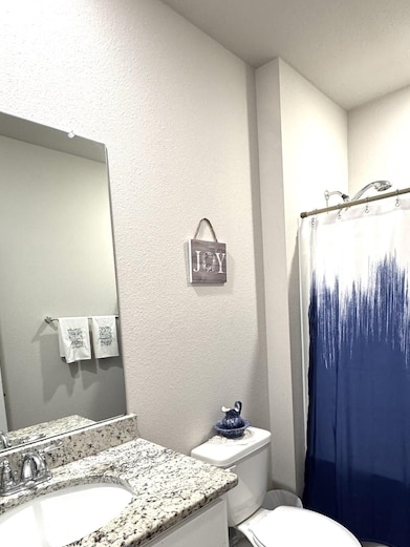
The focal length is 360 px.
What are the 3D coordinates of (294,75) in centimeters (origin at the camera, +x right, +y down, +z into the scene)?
(49, -103, 214)

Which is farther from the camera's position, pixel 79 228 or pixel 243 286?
pixel 243 286

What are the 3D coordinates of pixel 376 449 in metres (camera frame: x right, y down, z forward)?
(0.88, 0.90, 1.65)

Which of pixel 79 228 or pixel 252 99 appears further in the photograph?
pixel 252 99

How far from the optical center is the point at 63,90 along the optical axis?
1.35 meters

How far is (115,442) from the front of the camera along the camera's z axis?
125cm

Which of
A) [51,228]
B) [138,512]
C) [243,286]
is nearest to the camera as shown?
[138,512]

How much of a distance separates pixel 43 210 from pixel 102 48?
0.66 meters

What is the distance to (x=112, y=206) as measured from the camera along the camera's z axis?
1.41 m

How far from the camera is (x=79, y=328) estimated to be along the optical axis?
1.27 meters

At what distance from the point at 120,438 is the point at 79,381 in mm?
265

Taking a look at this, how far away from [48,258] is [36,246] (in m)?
0.05

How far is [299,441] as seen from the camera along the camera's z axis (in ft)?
6.16

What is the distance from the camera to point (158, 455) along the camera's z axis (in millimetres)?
1147

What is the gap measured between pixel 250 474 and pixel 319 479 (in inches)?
23.2

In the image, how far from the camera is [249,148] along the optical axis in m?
2.05

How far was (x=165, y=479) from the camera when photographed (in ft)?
3.16

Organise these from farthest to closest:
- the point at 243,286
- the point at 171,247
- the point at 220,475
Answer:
the point at 243,286 > the point at 171,247 > the point at 220,475

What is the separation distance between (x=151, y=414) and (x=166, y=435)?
132mm

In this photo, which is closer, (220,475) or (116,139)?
(220,475)

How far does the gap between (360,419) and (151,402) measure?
1091 mm

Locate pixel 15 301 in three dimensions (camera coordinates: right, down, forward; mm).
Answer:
(-598, 104, 1152)

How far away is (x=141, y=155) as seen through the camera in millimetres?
1538
